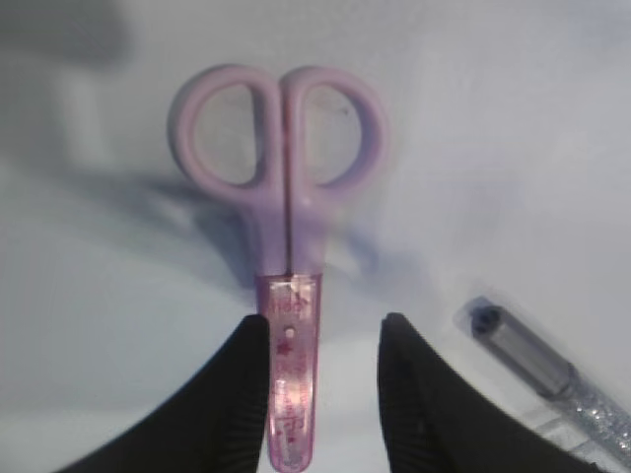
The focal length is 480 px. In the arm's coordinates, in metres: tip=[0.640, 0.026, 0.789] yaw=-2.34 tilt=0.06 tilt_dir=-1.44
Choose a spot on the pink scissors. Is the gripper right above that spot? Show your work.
Pink scissors: at (286, 246)
Going straight down, the gripper lands at: (322, 312)
Offset right in the image: about -0.010 m
Offset up in the image: about 0.019 m
Image right, in the arm's axes = (cos(yaw), sin(yaw)) = (cos(-2.34), sin(-2.34)) = (-0.696, -0.718)
Image up, in the arm's axes = (-sin(yaw), cos(yaw)) = (0.718, -0.696)
Move = offset right * image right + offset up * image up = -0.010 * (-0.696, -0.718) + 0.019 * (0.718, -0.696) = (0.021, -0.006) m
New position = tip + move = (0.640, 0.026) + (0.021, -0.006) = (0.661, 0.020) m
Length of the move = sqrt(0.021^2 + (-0.006)^2) = 0.022 m
Lined up (within 0.02 m)? 0.022 >= 0.02, so no
